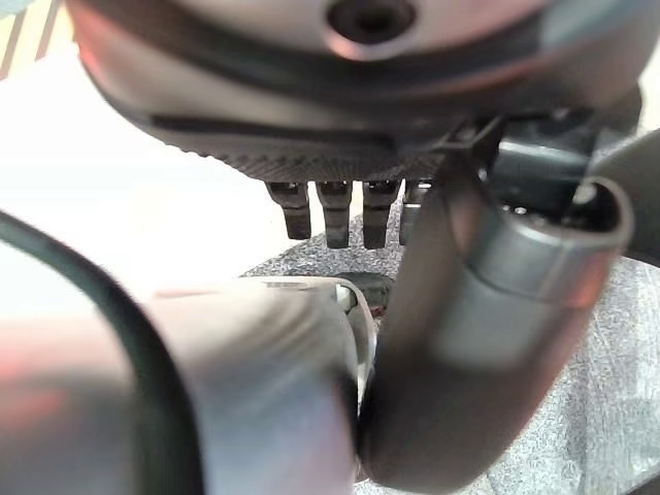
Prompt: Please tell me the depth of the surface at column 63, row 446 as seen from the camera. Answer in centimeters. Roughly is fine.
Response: 7

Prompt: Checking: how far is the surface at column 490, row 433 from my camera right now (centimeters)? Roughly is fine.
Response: 8

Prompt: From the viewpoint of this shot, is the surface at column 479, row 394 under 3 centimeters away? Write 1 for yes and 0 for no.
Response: 0

